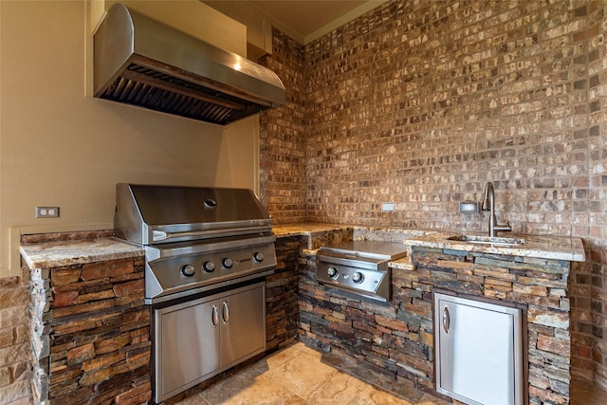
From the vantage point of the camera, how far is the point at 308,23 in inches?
126

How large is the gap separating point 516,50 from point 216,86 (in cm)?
217

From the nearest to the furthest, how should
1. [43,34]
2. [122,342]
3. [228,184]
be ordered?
[122,342] < [43,34] < [228,184]

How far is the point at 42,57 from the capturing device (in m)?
1.80

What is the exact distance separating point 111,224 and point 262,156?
1497mm

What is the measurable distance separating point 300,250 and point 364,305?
71cm

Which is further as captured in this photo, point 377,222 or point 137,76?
point 377,222

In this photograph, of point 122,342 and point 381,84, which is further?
point 381,84

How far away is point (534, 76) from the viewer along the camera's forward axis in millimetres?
2043

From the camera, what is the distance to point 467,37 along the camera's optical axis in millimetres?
2326

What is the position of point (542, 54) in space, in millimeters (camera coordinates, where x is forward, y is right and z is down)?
(2014, 1664, -1032)

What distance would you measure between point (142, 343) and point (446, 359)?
1761 millimetres

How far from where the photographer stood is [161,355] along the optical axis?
164 centimetres

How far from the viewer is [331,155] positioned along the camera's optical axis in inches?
129

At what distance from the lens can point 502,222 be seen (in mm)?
2156

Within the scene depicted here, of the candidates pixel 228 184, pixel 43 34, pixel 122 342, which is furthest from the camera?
pixel 228 184

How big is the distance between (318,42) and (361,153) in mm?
1487

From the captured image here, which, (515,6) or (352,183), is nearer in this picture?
(515,6)

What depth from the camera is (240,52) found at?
7.96 ft

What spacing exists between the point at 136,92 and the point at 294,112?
1.77 m

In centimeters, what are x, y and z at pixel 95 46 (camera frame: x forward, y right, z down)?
(195, -140, -105)

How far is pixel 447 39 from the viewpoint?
2.43 metres

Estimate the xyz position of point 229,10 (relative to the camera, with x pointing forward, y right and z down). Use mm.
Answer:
(2689, -694, -1785)
